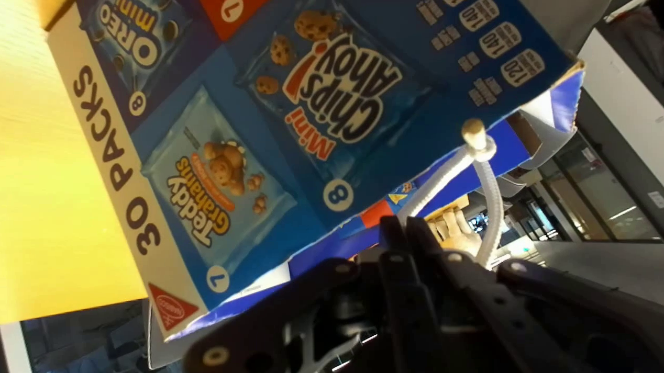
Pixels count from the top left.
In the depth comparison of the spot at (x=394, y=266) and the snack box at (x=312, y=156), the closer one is the spot at (x=394, y=266).
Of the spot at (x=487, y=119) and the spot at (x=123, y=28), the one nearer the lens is the spot at (x=487, y=119).
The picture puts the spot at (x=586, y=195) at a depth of 5109mm.
